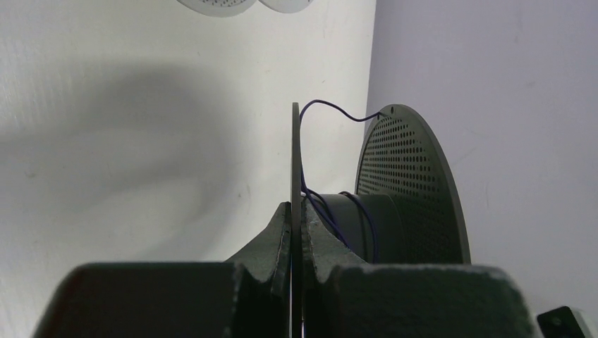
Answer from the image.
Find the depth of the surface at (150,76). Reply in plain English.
The camera is separated from the surface at (150,76) by 8.2 in.
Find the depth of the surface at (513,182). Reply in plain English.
The camera is separated from the surface at (513,182) by 26.6 in.
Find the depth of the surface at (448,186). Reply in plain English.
The camera is separated from the surface at (448,186) by 5.2 in.
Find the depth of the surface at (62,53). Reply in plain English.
The camera is separated from the surface at (62,53) by 6.2 in.
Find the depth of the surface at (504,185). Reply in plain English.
The camera is separated from the surface at (504,185) by 27.0 in.
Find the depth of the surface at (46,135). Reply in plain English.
The camera is separated from the surface at (46,135) by 6.2 in.
